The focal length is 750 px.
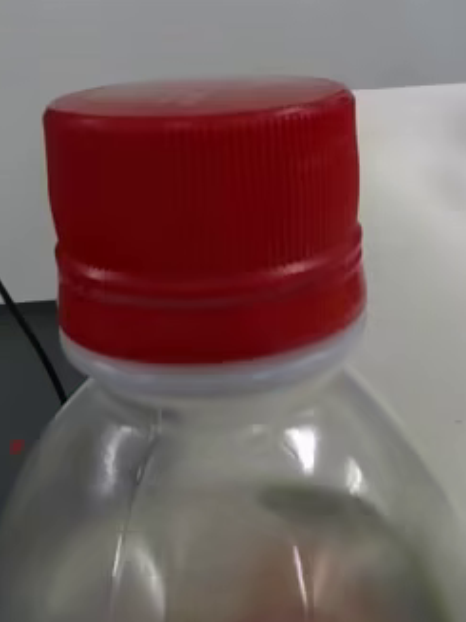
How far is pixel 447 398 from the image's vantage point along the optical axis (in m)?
0.376

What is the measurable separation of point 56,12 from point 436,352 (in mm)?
1619

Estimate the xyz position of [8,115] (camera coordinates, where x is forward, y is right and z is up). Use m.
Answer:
(1.881, -0.557, 0.486)

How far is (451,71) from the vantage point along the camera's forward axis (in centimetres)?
184.3

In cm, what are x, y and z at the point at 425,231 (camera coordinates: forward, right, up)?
(56.7, 14.6, 6.0)

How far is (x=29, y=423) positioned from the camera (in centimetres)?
168.3

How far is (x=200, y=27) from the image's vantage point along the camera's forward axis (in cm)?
179.1

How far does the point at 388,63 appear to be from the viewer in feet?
6.015

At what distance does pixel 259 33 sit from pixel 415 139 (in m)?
1.136

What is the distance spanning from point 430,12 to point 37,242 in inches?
45.78

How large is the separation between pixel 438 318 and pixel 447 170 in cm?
28.3

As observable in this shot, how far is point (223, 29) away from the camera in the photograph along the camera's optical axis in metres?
1.795

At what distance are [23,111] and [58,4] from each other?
0.272 meters

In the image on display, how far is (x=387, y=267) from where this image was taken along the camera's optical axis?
1.689 ft

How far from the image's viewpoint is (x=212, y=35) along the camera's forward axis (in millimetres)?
1799

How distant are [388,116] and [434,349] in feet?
1.676

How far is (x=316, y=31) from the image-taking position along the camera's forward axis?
5.903ft

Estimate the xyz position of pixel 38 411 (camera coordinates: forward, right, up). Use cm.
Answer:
(172.7, -44.7, -23.3)
